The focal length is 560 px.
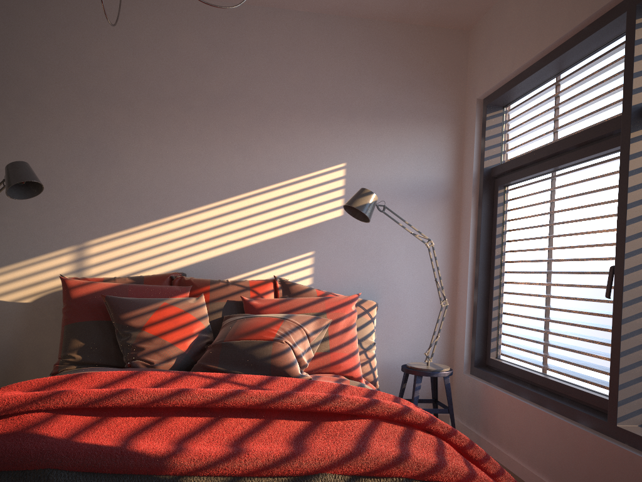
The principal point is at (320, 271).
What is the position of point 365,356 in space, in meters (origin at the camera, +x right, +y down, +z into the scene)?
(0.28, 0.53, 3.48)

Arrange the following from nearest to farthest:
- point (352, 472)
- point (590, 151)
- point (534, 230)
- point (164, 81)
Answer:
point (352, 472)
point (590, 151)
point (534, 230)
point (164, 81)

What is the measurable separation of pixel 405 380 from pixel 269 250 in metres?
1.29

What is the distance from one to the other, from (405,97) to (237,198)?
4.67 feet

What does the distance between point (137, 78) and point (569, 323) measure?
3131 millimetres

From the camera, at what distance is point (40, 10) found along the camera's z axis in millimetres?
3678

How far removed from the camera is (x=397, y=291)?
13.2ft

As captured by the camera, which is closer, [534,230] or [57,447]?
[57,447]

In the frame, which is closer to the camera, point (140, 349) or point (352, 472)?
point (352, 472)

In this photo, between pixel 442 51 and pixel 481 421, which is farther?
pixel 442 51

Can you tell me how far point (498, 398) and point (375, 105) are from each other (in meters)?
2.17

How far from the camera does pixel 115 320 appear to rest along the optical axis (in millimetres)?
2992

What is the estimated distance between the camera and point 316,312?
130 inches

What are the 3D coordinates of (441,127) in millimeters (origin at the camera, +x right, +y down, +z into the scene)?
(881, -1059, 4074)

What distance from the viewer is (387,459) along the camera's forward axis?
5.72 ft

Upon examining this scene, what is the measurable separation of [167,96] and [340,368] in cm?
220

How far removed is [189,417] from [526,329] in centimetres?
229

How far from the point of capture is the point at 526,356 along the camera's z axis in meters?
3.41

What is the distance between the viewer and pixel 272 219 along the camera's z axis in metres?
3.90

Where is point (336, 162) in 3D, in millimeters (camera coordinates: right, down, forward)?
(110, -775, 3962)

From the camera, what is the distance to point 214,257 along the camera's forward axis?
12.6 ft

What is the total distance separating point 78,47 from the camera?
12.2ft

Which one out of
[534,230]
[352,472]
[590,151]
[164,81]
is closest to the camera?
[352,472]
